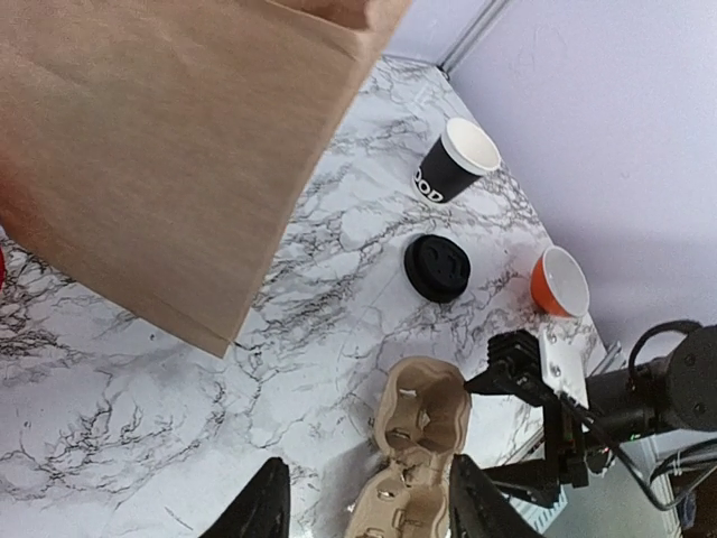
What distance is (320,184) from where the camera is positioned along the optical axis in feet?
1.489

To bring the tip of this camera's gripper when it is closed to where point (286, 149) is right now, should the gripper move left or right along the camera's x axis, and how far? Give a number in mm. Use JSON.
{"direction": "left", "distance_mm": 24}

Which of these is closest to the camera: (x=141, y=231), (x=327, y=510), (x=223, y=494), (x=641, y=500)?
(x=141, y=231)

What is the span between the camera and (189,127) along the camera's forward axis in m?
0.099

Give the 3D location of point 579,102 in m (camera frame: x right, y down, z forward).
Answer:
(0.407, -0.330, 0.589)

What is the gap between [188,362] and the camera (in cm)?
30.4

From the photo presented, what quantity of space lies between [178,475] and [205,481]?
2.3cm

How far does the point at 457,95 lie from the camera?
729 mm

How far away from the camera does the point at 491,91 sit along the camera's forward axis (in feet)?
2.429

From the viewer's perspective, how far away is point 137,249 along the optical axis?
0.586 feet

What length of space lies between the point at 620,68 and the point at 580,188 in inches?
9.73

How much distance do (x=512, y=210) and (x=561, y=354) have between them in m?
0.463

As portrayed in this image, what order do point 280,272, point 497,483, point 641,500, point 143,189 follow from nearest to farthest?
point 143,189 → point 497,483 → point 280,272 → point 641,500

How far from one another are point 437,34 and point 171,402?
82.2cm

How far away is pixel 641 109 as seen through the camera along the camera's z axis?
496 mm

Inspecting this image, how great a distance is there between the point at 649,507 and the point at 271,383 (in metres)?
0.750

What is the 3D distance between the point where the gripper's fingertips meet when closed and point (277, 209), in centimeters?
8.9

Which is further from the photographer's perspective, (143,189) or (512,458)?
(512,458)

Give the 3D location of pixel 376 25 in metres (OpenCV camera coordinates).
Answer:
(0.003, -0.060, 0.077)

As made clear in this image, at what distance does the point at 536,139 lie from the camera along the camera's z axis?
0.688m

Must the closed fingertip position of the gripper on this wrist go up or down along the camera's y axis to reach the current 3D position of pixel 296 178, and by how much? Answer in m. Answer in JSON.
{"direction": "up", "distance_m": 0.083}

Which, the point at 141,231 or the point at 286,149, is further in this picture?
the point at 141,231

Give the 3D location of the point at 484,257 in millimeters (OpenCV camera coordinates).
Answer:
(174, -28, 534)

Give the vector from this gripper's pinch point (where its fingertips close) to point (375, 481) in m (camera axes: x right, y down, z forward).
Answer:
(0.008, 0.116, 0.188)

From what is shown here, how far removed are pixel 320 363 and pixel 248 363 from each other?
2.80 inches

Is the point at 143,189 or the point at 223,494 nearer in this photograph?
the point at 143,189

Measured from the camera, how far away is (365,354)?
38.5 centimetres
